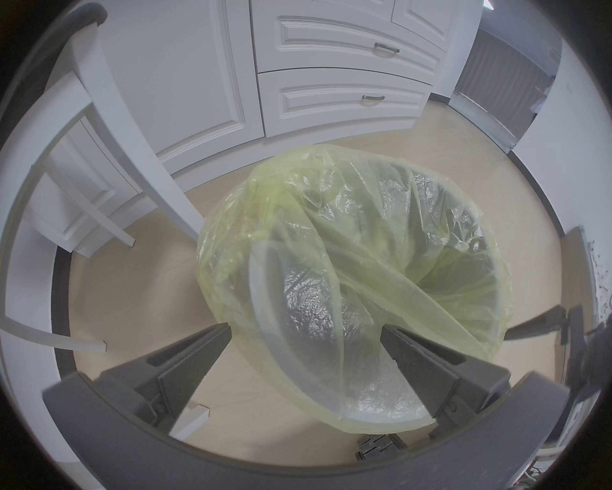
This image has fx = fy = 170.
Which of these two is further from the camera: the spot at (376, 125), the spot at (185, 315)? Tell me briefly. Probably the spot at (376, 125).
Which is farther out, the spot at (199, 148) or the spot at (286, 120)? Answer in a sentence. The spot at (286, 120) is further away.
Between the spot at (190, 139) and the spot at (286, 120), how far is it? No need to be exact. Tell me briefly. 27 centimeters
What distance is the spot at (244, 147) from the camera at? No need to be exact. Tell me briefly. About 42 centimeters from the camera.
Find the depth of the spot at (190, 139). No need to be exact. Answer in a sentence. The camera is 31 centimeters from the spot at (190, 139).
